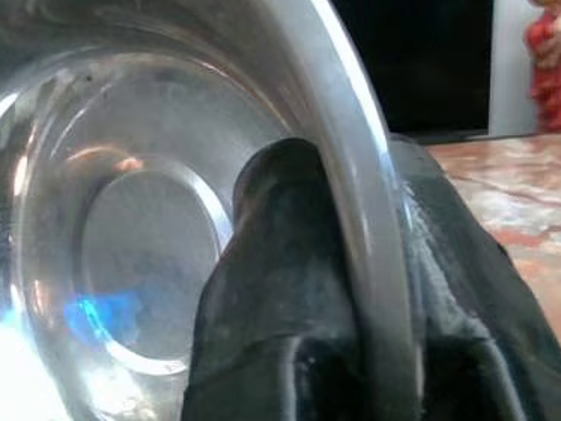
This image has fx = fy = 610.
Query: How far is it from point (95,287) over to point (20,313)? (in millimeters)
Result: About 22 mm.
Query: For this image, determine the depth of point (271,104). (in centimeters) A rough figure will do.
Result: About 10 cm from the camera.
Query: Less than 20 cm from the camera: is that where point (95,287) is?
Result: yes
